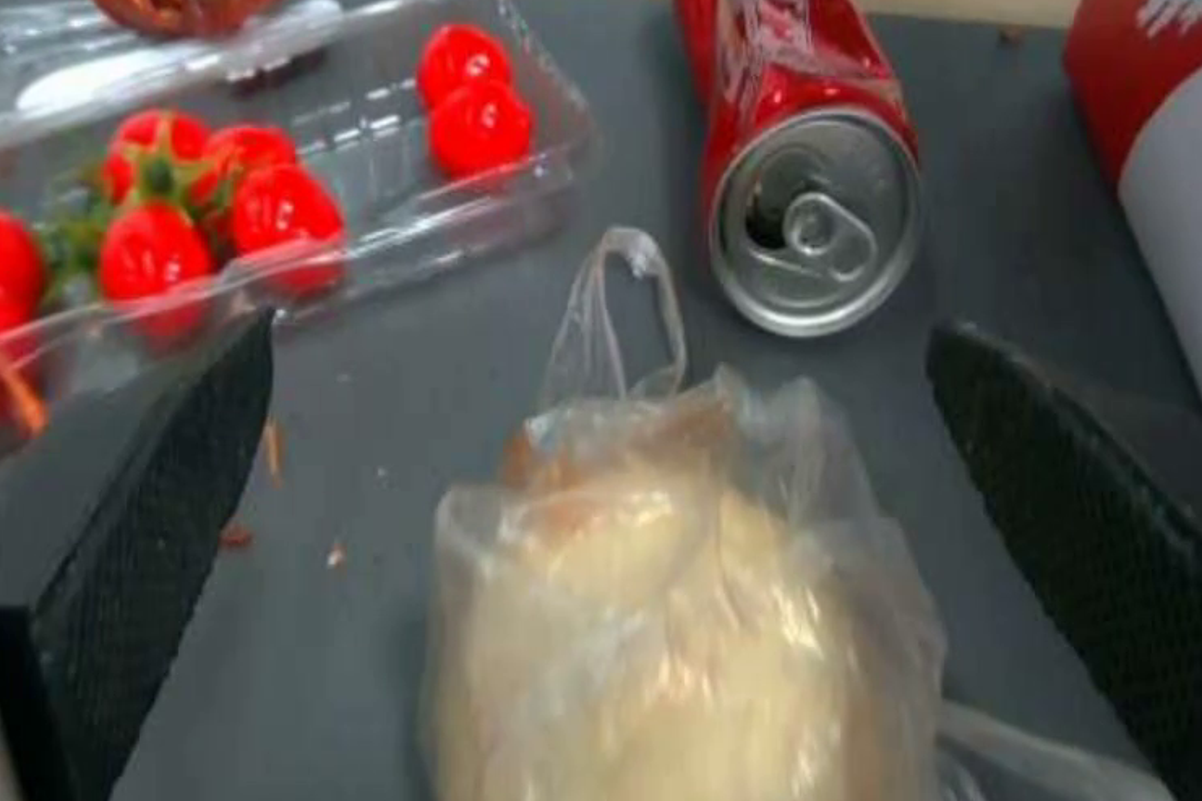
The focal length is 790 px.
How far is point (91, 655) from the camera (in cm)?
7.5
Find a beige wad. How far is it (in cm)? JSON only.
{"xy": [683, 672], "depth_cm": 11.0}
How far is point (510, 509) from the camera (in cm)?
12.9
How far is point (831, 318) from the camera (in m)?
0.214
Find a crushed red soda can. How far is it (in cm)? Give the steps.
Pixel: (797, 102)
Edge pixels: (704, 111), (901, 87)
Size in the image = sqrt((901 - 704)^2 + (111 - 87)^2) = 198 px
Physical size: about 5.2 cm
Depth = focal length * physical size / size in the image = 790 * 5.2 / 198 = 20.7 cm
